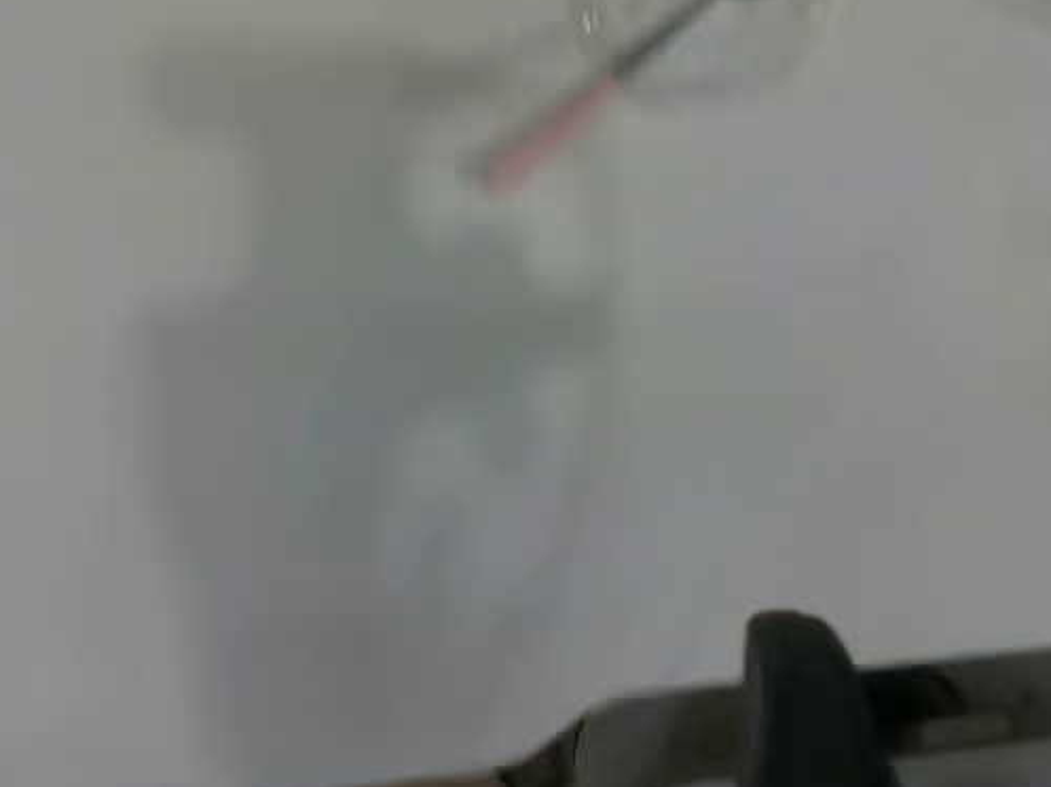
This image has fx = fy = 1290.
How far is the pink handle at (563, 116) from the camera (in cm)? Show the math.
Actual span ≈ 5.9 cm
Opposite edges: (485, 187), (611, 74)
Apparent span = √((611 − 485)² + (187 − 74)²) = 169 px
Distance from the camera = focal length × actual span ÷ apparent span = 1290 × 5.9 ÷ 169 = 45.0 cm
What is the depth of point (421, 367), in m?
0.473
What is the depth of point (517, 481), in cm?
48.6
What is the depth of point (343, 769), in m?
0.504
